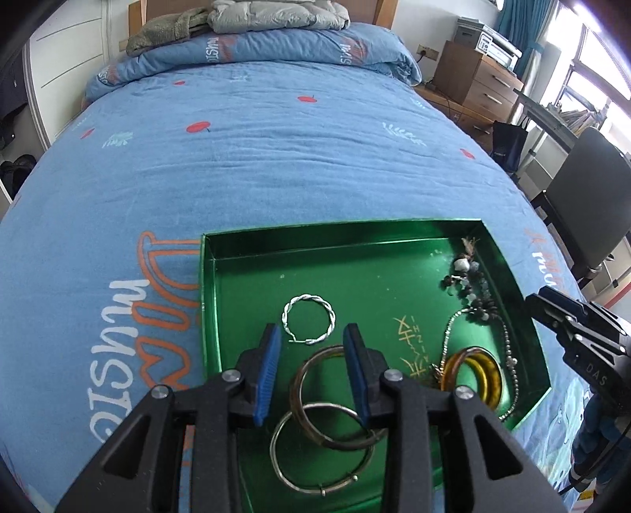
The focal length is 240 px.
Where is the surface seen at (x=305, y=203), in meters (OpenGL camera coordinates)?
(-0.008, 0.065, -0.249)

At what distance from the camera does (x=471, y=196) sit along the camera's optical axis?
12.93 inches

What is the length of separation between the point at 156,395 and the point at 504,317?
306 millimetres

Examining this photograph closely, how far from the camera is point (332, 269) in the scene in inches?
8.12

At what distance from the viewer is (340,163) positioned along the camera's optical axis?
1.006 ft

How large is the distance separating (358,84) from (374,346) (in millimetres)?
780

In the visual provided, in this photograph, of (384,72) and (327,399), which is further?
(384,72)

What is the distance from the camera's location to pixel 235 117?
1.165ft

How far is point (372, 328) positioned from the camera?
0.601 ft

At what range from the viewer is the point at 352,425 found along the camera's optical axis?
0.141 m

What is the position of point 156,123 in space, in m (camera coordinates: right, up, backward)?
(-0.300, 0.274, -0.335)

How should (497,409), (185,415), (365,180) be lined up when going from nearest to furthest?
(185,415), (497,409), (365,180)

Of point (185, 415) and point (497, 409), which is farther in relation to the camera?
point (497, 409)

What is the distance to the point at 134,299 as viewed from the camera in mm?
166

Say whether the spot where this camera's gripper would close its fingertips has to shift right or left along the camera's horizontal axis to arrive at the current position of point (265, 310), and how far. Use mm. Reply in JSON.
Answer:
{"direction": "left", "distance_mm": 36}

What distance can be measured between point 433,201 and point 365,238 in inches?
6.03

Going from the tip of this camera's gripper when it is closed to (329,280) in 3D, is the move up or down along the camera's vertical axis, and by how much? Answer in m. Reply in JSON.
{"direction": "up", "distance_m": 0.023}

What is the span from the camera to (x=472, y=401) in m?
0.056

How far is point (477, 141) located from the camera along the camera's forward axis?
1269mm

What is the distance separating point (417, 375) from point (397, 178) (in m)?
0.257

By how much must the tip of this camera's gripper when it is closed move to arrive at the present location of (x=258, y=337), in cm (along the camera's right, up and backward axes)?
(-3.9, -1.7, -3.7)

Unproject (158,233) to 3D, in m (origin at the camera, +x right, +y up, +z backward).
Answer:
(-0.153, 0.032, -0.205)

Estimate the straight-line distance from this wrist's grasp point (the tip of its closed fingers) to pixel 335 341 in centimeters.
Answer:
5.1

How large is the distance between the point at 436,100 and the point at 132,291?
61.99 inches

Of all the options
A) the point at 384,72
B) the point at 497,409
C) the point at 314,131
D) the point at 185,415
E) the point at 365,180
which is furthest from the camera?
the point at 384,72

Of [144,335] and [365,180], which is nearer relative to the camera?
[144,335]

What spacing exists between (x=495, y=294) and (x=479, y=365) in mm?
96
